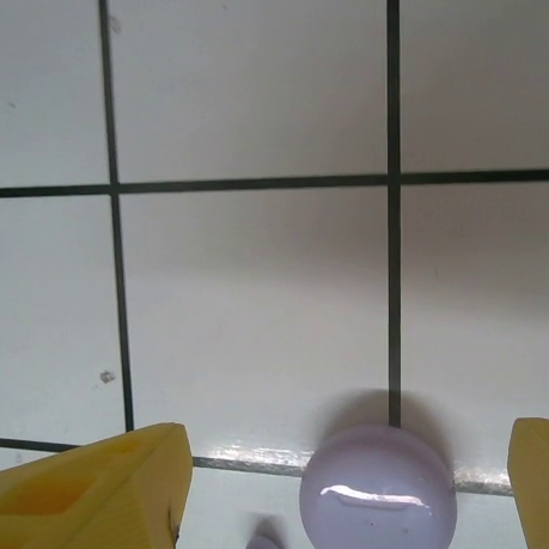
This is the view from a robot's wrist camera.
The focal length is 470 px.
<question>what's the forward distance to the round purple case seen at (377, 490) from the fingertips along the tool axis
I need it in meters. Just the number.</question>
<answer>0.032</answer>
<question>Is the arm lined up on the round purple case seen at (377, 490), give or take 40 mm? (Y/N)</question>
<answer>N</answer>
